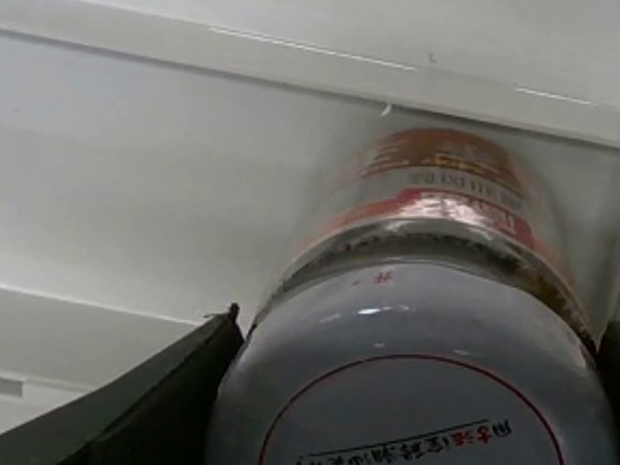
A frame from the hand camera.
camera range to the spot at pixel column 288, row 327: 11.8 cm
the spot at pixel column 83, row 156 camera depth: 22.4 cm
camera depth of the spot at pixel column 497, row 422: 11.3 cm
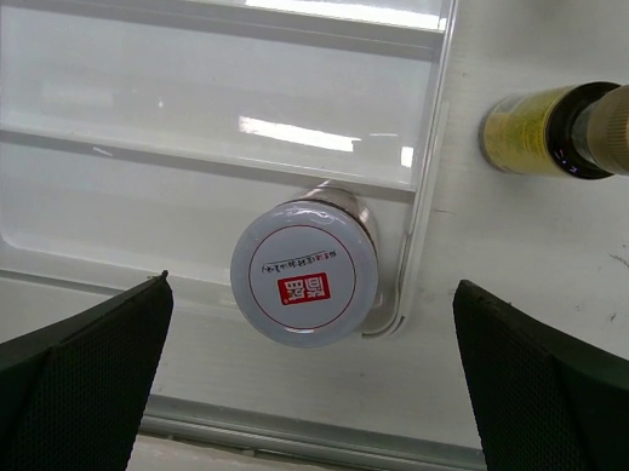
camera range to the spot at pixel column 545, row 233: 28.3 cm
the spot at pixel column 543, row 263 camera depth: 28.7 cm
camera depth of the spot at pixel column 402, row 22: 26.4 cm
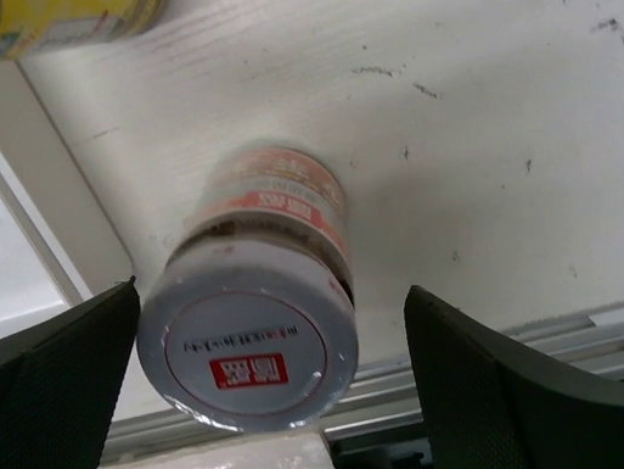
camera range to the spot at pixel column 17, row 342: 9.2 cm
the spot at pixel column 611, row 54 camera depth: 18.1 cm
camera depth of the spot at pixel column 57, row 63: 18.3 cm
